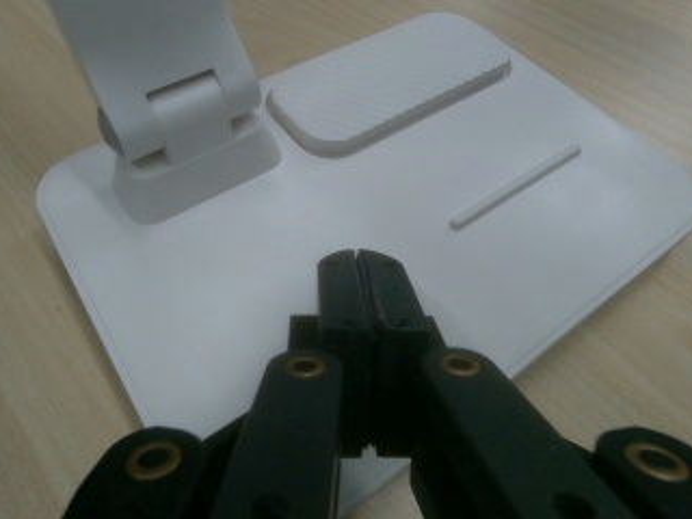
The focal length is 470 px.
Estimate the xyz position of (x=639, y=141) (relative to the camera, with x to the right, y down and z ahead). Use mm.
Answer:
(94, -38, 158)

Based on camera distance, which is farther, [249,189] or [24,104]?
[24,104]

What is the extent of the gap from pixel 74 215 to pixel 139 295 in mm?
32

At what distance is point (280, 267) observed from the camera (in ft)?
0.395

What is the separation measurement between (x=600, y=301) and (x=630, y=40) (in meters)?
0.161

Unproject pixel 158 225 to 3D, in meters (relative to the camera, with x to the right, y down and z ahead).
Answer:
(-0.051, -0.009, 0.123)

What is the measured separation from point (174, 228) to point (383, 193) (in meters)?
0.059

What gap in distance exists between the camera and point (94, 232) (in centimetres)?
12.1

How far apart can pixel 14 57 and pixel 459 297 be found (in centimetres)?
20.5

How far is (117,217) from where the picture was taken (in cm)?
12.4

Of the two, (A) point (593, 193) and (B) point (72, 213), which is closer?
(B) point (72, 213)

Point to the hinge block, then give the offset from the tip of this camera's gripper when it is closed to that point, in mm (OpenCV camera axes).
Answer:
(180,139), offset (-42, -36, 1)

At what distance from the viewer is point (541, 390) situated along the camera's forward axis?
124 millimetres

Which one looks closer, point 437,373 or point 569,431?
point 437,373

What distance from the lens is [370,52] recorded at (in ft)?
0.540

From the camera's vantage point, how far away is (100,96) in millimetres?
99

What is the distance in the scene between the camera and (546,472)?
5.1 cm

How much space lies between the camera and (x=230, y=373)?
10.5 centimetres
